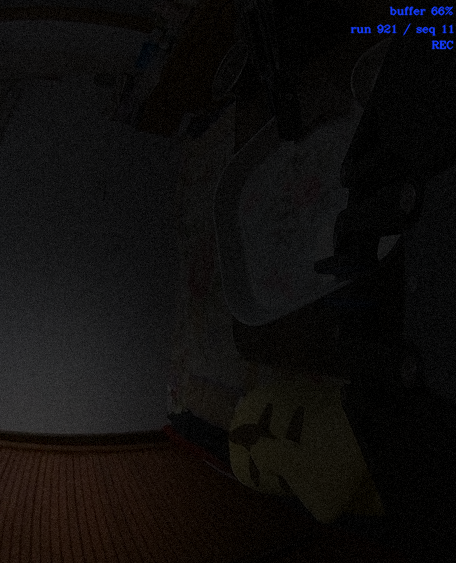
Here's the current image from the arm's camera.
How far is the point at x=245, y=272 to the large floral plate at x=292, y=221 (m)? Looks like 0.05 meters.
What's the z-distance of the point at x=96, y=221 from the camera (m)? I'd estimate 2.02 meters.
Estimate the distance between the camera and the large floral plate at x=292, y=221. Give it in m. Close to 0.20 meters.
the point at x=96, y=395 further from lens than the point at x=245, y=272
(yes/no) yes
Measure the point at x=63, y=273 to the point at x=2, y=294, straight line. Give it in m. They're about 0.51 meters apart.
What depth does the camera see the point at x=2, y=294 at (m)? I'd estimate 1.62 meters.
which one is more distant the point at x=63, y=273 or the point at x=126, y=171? The point at x=126, y=171 is the more distant one.
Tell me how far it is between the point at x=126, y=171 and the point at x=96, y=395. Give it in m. I'd say 1.72 meters.
